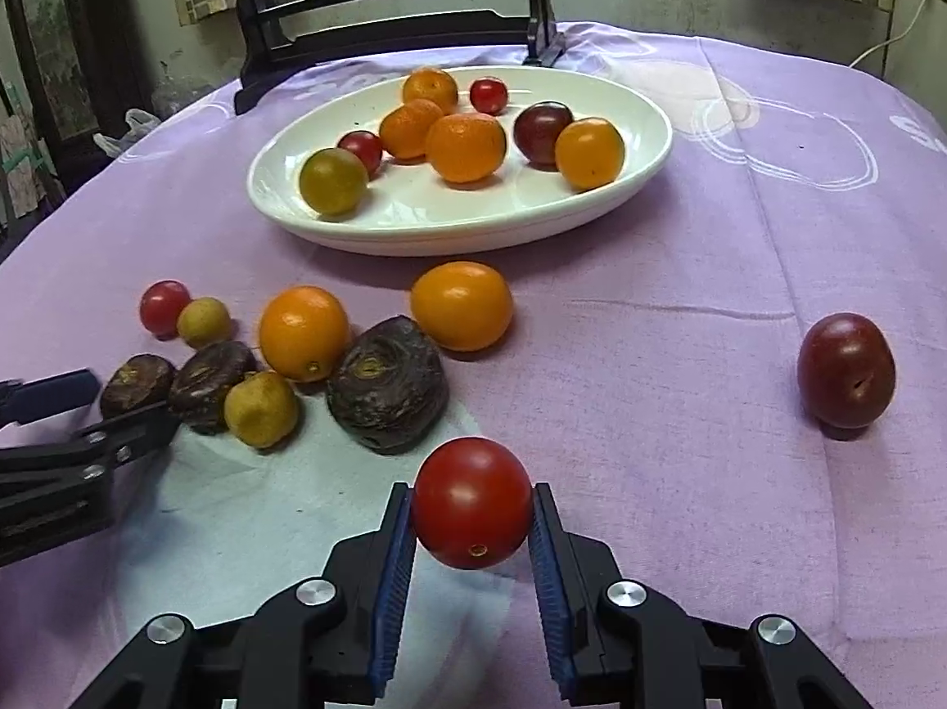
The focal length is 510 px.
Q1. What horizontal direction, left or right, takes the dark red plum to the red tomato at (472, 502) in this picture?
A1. Left.

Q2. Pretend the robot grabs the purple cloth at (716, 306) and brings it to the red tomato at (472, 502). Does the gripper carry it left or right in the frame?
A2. Left.

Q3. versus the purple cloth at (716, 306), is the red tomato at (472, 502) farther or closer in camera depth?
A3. Closer.

